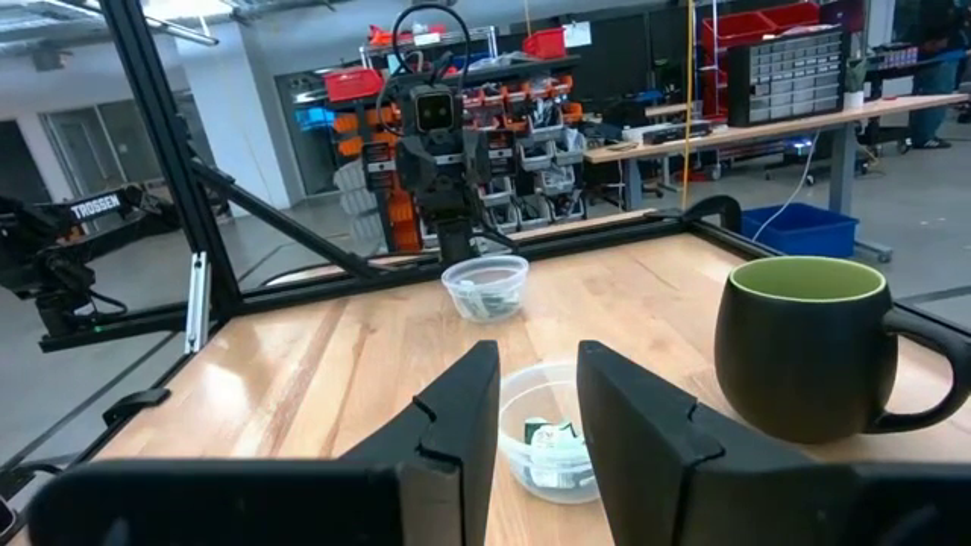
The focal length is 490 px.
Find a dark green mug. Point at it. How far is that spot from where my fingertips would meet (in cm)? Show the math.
Where the fingertips would meet: at (537, 359), depth ≈ 10.9 cm
Dark green mug: at (810, 319), depth ≈ 27.9 cm
Ahead = object depth - fingertip depth = 27.9 - 10.9 = 17.0 cm
Right of the fingertips ≈ 17.3 cm
Down from the fingertips ≈ 0.6 cm
Straight-line distance = √(ahead² + right² + down²) = √(17.0² + 17.3² + 0.6²) = 24.3 cm
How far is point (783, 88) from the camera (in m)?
2.361
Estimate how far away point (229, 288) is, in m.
0.735
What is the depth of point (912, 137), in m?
4.445
